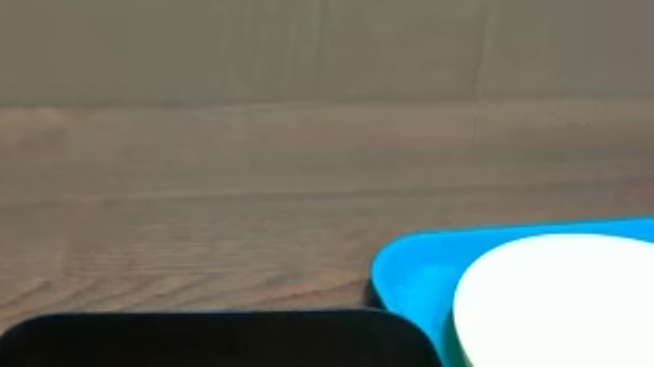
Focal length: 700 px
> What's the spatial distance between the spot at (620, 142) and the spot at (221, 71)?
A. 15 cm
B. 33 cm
B
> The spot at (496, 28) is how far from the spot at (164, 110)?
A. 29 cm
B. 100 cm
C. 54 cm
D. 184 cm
A
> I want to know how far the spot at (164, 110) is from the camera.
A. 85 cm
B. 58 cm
B
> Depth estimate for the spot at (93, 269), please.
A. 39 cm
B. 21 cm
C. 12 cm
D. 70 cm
A
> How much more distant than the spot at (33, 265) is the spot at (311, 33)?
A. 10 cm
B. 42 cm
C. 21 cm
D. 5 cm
C
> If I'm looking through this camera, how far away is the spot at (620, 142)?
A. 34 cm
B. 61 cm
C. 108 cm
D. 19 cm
B
